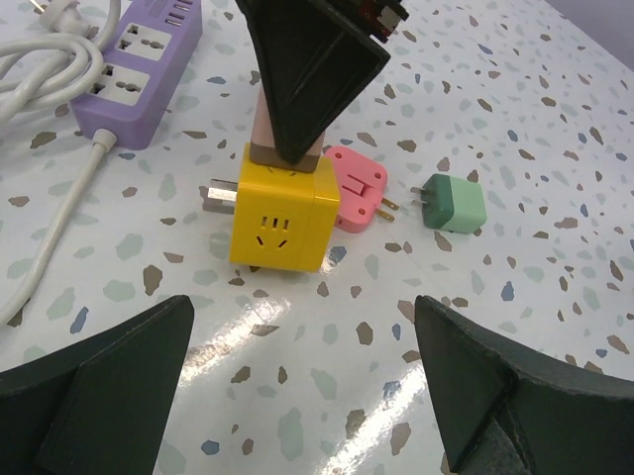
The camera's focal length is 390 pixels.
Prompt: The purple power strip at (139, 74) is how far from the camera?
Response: About 28.0 centimeters.

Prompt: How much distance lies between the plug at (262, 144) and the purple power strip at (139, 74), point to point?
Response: About 13.5 centimeters.

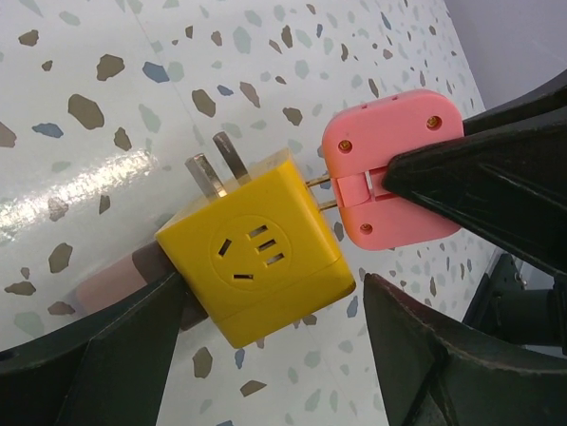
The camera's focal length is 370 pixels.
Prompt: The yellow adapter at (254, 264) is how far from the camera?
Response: About 13.8 centimeters.

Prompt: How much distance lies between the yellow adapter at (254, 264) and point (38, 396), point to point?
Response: About 8.3 centimeters.

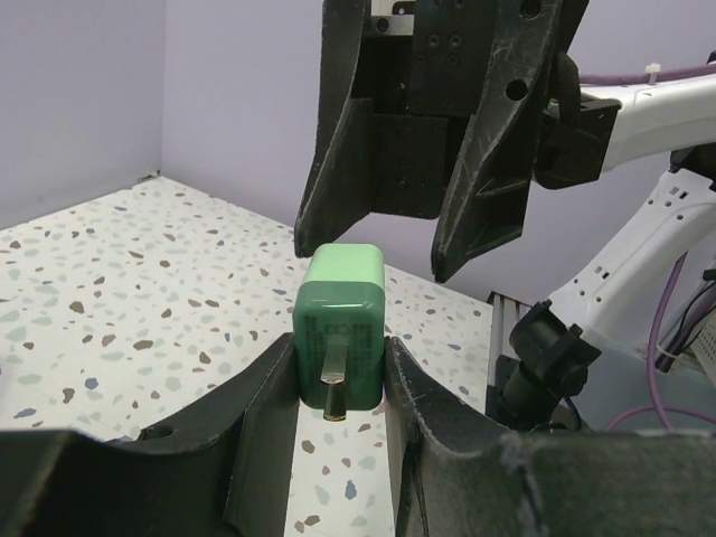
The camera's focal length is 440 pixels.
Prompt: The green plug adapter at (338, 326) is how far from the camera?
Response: About 12.4 centimeters.

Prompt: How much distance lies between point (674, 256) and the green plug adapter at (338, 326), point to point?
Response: About 44.8 centimeters.

